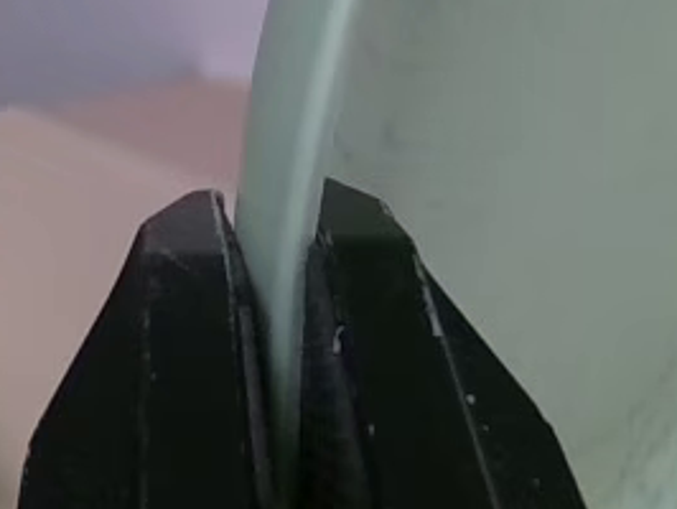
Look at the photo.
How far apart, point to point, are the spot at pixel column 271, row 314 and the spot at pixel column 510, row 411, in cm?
Around 1.8 cm, point to point.
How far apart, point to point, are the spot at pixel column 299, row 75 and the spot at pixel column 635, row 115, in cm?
Around 8.9 cm, point to point.
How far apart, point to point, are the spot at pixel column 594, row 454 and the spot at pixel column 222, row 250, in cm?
Around 11.6 cm, point to point.
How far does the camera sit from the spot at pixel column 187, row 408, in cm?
Its depth is about 6.5 cm.
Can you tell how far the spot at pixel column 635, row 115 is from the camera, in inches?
The spot at pixel column 635, row 115 sits about 5.9 in away.
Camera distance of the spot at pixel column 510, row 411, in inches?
Roughly 2.8 in from the viewpoint.
